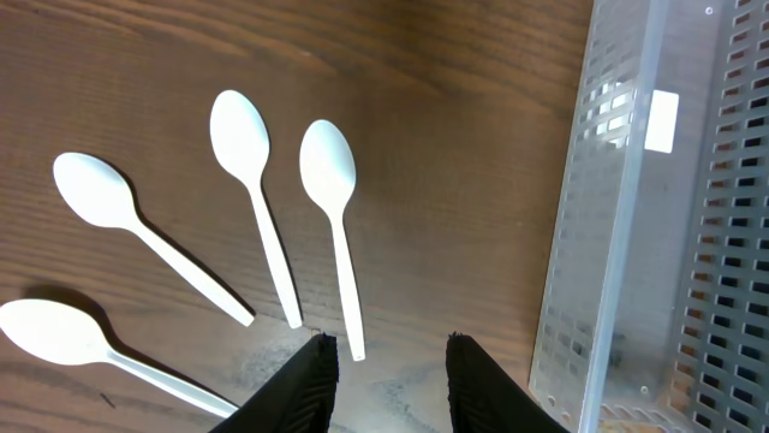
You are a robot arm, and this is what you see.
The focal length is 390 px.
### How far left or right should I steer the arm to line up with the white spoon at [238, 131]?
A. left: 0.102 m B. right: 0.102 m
A

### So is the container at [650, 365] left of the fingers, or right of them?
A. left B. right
B

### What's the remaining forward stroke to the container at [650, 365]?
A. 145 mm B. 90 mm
A

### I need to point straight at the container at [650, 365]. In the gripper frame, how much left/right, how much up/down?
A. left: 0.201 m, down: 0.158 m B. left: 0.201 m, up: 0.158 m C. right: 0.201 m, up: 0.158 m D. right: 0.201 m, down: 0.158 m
D

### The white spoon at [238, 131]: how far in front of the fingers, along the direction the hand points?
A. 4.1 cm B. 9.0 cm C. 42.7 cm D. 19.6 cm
D

